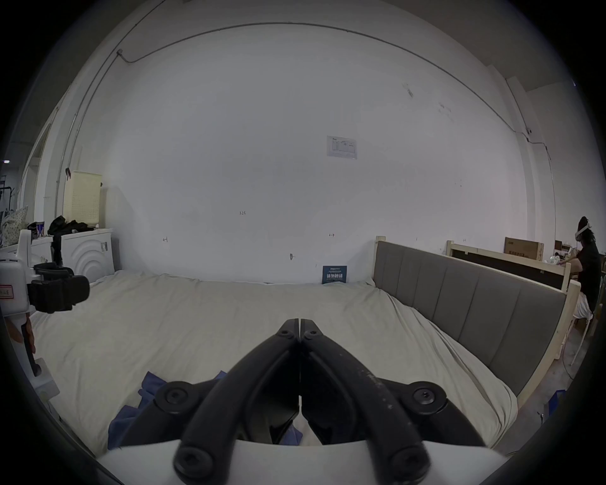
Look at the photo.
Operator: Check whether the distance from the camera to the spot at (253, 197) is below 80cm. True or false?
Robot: false
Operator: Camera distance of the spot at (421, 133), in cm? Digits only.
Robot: 117.7
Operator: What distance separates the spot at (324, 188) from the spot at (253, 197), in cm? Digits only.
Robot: 48.1
